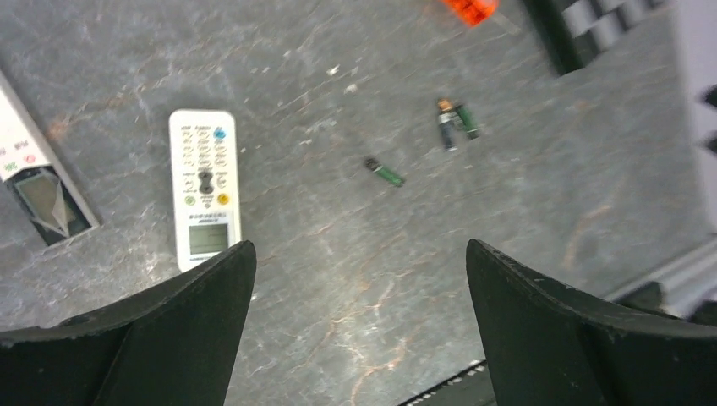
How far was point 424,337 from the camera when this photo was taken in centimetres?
39.6

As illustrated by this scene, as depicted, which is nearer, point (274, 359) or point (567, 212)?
point (274, 359)

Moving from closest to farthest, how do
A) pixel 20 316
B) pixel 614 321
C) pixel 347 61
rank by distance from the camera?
pixel 614 321, pixel 20 316, pixel 347 61

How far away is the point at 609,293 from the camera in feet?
1.686

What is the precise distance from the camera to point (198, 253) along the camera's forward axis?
0.949 ft

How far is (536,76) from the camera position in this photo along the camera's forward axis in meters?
0.464

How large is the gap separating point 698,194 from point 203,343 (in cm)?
79.0

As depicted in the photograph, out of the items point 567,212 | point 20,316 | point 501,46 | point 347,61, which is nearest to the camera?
point 20,316

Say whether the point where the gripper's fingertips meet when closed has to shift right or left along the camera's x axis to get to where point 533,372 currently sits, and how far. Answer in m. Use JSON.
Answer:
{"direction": "right", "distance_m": 0.044}

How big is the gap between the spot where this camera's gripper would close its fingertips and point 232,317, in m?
0.054

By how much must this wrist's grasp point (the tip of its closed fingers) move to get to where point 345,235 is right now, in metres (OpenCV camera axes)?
(-0.017, 0.012, 0.212)

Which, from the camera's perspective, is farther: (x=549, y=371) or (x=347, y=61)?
(x=347, y=61)

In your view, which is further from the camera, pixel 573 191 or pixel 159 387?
pixel 573 191

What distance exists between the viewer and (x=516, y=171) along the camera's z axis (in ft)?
1.473

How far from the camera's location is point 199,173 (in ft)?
0.950

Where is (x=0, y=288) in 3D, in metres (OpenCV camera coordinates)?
(-0.261, 0.060, 0.260)

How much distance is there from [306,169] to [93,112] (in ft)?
0.570

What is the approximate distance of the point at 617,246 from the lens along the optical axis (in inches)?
20.54

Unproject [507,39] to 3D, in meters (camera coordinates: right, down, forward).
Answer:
(0.176, -0.203, 0.446)

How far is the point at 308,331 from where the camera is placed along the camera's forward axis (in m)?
0.346

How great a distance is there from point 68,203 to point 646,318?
12.75 inches

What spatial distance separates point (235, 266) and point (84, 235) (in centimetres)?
22.9

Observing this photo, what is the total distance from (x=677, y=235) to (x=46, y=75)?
81.6 cm

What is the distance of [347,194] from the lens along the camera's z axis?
363mm

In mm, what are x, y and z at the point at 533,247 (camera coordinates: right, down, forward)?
(212, 54, 458)

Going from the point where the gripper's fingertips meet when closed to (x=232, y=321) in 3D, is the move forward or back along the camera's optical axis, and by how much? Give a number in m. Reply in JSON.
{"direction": "back", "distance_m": 0.027}

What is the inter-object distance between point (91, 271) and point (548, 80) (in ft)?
1.752
